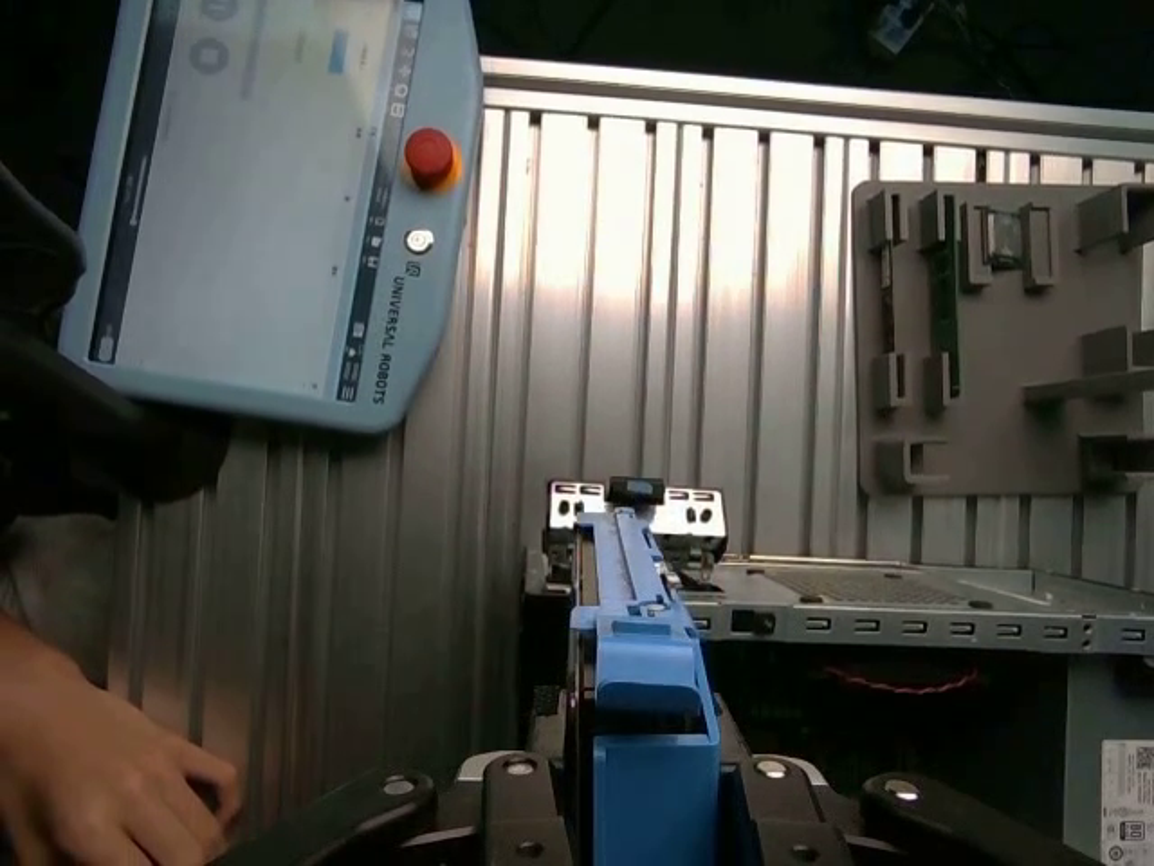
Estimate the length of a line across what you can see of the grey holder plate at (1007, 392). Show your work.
Real size ≈ 21.3 cm
Opposite edges: (1003, 186), (1003, 493)
Size in pixels = 493 − 186 = 307 px
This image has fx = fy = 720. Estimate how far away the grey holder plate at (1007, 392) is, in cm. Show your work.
Distance from the camera = focal length × real size ÷ size in pixels = 720 × 21.3 ÷ 307 = 50.0 cm
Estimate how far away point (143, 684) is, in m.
0.457
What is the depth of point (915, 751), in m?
0.449
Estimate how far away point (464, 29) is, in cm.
44.7
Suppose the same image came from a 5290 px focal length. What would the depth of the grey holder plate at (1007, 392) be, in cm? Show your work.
Distance from the camera = focal length × real size ÷ size in pixels = 5290 × 21.3 ÷ 307 = 367.0 cm
